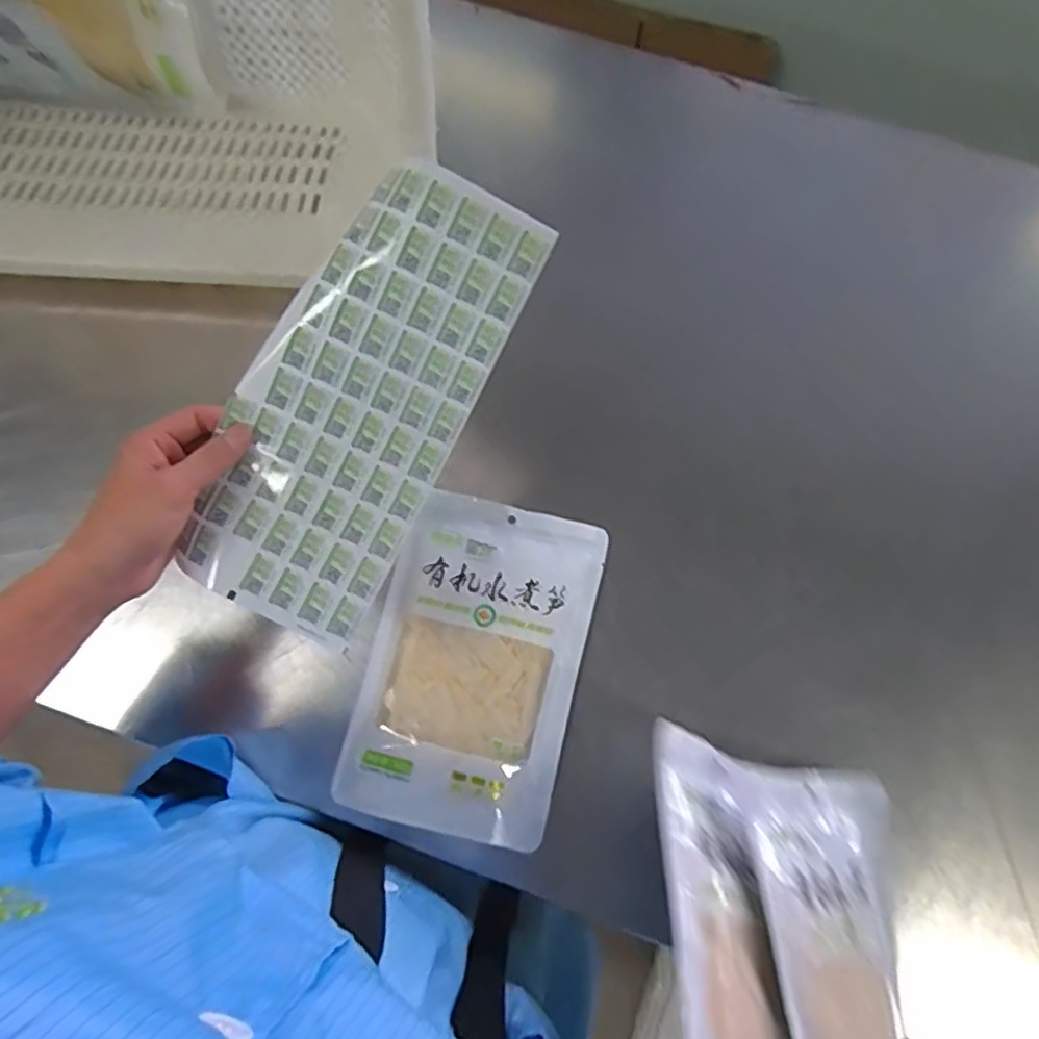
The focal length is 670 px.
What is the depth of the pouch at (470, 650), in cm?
52.7
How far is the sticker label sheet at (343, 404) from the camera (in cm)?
42.3
